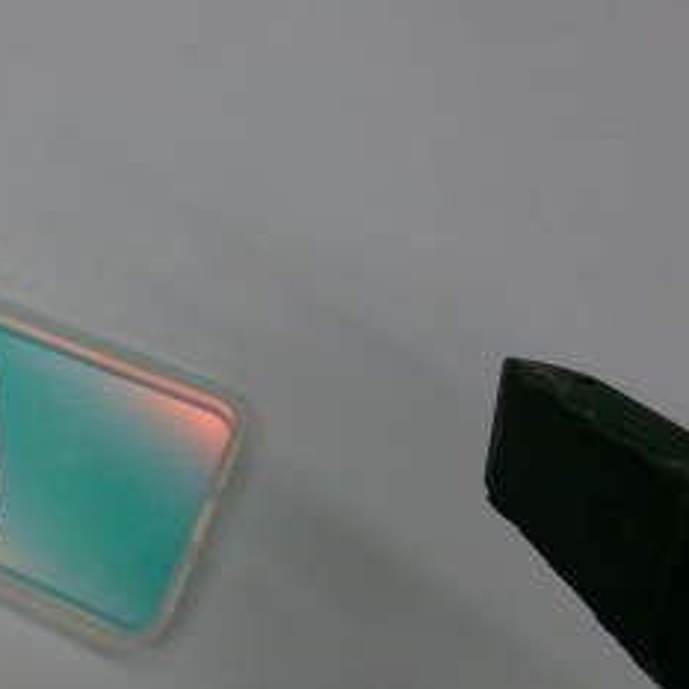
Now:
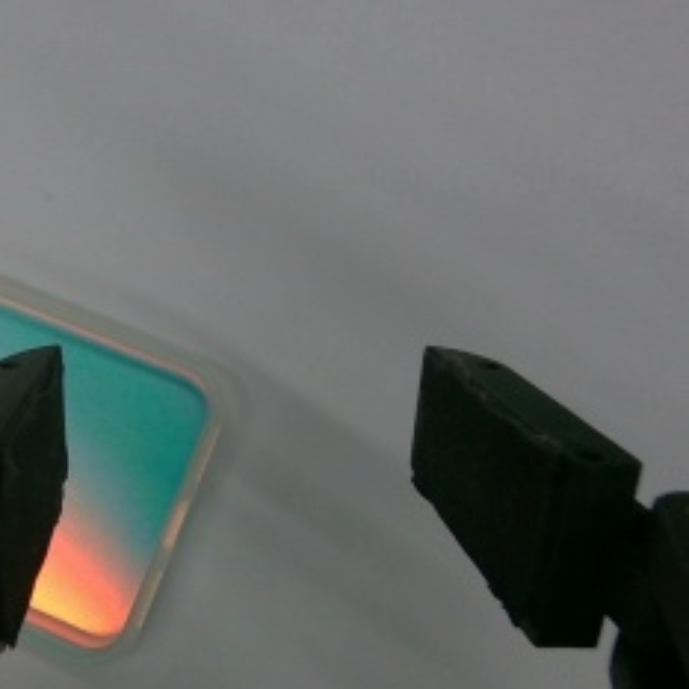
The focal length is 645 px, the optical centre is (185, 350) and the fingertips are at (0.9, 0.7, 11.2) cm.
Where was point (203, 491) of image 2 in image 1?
[228, 496]
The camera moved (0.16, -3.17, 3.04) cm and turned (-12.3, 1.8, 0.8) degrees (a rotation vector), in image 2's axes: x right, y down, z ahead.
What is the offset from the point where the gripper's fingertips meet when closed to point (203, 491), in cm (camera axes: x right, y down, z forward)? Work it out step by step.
Same point in image 1: (228, 496)
Lens distortion: small
Without the rotation = (228, 496) rotated by (12.3, -1.8, -0.8) degrees = (208, 355)
Parallax in y = 355 - 491 = -136 px
Pixels from centre = 355 - 350 = 5 px
Depth = (focal length * move down - pixels from centre * move ahead) / parallax = (645 * (-3.17) - 5 * 3.04) / (-136) = (-2044.65 - 15.2) / (-136) = -2059.85 / (-136) = 15.1 cm
Right of the camera = (x - centre x) * depth / focal length = (203 - 185) * 15.1 / 645 = 0.4 cm
Down from the camera = (y - centre y) * depth / focal length = (491 - 350) * 15.1 / 645 = 3.3 cm
Offset = (right, down, depth) - fingertips = (0.4, 3.3, 15.1) - (0.9, 0.7, 11.2) = (-0.5, 2.6, 3.9) cm
Would the fingertips close on that exact spot? no
